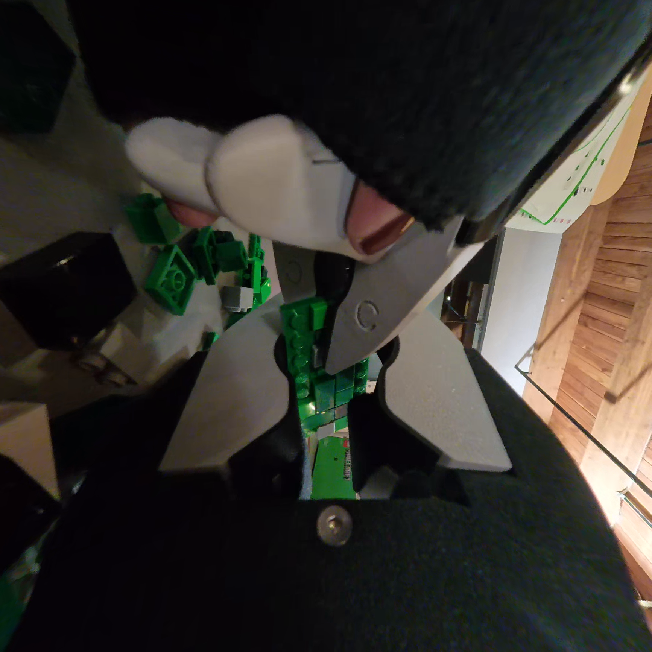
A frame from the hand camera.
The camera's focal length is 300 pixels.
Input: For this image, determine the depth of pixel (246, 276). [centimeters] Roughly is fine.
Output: 15
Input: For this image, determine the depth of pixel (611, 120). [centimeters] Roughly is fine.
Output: 30
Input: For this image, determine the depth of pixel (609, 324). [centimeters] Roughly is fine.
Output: 311
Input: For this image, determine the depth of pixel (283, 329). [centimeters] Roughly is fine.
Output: 9
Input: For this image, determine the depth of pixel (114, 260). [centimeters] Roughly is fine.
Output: 7
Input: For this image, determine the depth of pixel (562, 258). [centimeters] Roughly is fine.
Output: 338
